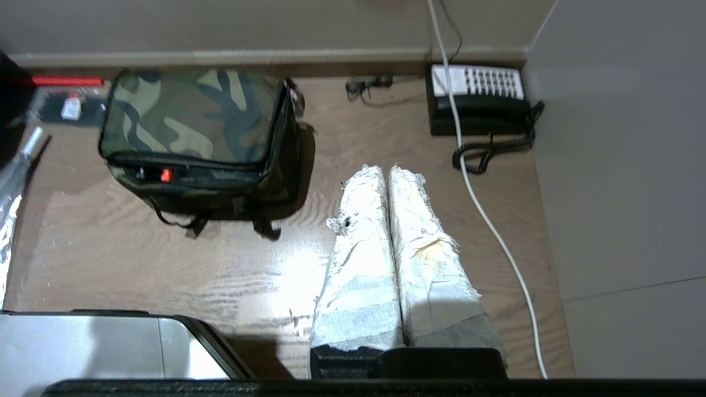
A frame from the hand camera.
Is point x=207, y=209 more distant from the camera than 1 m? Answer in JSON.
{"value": false}
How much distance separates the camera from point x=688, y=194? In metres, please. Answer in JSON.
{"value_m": 0.391}
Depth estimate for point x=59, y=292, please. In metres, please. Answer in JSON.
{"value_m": 0.683}
